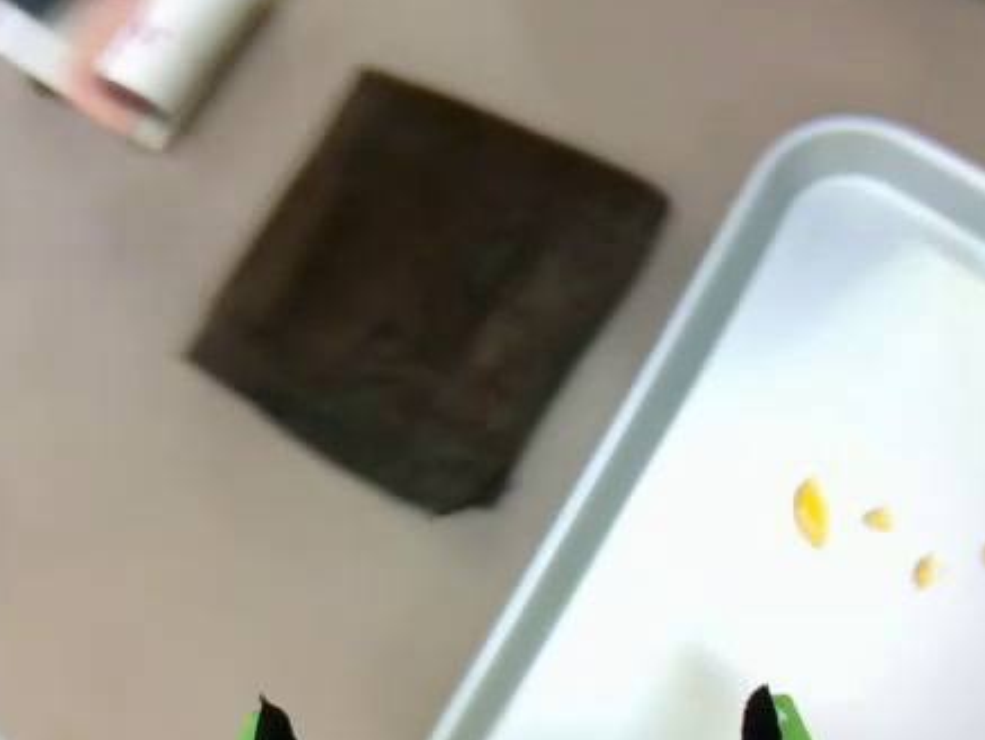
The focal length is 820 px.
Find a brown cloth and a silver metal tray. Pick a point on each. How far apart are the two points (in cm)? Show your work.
Brown cloth: at (409, 312), depth ≈ 34.0 cm
Silver metal tray: at (895, 335), depth ≈ 30.6 cm
Difference in the image plane ≈ 20.0 cm
Depth difference = 34.0 - 30.6 = 3.4 cm
Distance = √(difference in the image plane² + depth difference²) = √(20.0² + 3.4²) = 20.3 cm
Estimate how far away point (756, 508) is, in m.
0.310
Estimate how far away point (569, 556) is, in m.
0.307
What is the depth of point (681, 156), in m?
0.336
